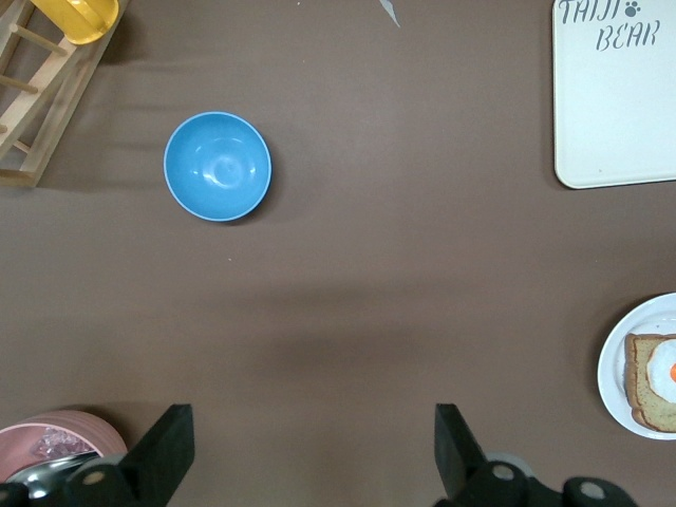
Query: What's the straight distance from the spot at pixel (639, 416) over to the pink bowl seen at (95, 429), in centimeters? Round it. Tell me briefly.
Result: The spot at pixel (639, 416) and the pink bowl seen at (95, 429) are 75 cm apart.
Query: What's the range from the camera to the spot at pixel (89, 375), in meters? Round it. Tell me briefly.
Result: From the lens, the spot at pixel (89, 375) is about 0.61 m away.
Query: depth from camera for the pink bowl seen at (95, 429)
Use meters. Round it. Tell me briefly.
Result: The pink bowl seen at (95, 429) has a depth from the camera of 0.56 m.
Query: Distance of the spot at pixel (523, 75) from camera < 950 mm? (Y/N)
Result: Y
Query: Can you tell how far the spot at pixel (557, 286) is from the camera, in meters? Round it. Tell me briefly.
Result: From the lens, the spot at pixel (557, 286) is about 0.59 m away.
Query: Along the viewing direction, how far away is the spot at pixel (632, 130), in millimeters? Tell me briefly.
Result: Looking through the camera, the spot at pixel (632, 130) is about 554 mm away.
